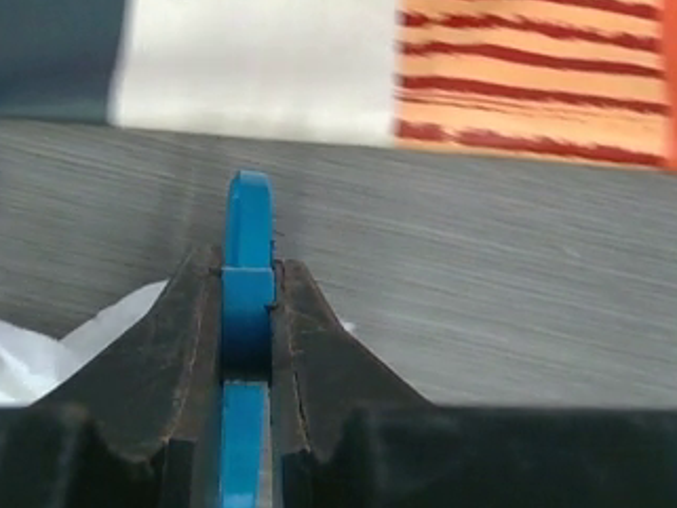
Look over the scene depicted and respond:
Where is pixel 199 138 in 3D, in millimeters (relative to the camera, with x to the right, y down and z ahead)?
(-47, -39, 271)

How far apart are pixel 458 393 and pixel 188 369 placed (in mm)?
199

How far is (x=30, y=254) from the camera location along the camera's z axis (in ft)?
0.86

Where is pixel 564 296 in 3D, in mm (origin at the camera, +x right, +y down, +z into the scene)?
(75, 13, 287)

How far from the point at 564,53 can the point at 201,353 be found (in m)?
0.22

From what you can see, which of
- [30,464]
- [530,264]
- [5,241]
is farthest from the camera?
[530,264]

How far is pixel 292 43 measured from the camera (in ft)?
0.90

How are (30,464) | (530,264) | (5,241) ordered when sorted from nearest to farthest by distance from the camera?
(30,464), (5,241), (530,264)

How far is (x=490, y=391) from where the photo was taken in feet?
0.93

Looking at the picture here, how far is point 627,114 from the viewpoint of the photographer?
0.28m

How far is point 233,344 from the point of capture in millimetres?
120

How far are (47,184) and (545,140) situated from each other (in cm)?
16.4

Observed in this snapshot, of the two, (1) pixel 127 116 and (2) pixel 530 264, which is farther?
(2) pixel 530 264

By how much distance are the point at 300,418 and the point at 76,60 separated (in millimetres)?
217

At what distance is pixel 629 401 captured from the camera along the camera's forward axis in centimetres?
28.9

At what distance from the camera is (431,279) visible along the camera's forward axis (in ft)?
0.92

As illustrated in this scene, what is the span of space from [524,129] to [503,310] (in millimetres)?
61

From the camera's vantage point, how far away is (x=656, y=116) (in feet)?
0.93

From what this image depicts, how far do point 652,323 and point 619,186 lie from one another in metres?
0.05

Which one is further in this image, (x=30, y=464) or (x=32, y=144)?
(x=32, y=144)

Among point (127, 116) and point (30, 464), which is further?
point (127, 116)

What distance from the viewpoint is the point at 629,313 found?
29.0 centimetres

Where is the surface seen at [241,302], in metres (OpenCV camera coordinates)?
(-0.015, 0.007, 0.122)
